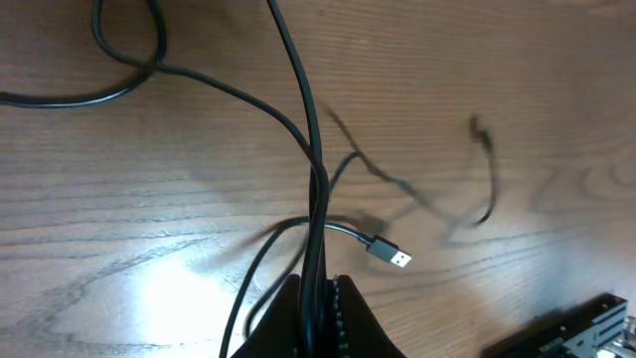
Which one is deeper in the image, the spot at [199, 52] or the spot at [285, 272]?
the spot at [285, 272]
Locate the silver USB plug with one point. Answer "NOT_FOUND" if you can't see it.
[390, 256]
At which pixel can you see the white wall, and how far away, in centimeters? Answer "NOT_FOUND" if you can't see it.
NOT_FOUND
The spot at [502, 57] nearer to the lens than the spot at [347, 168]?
no
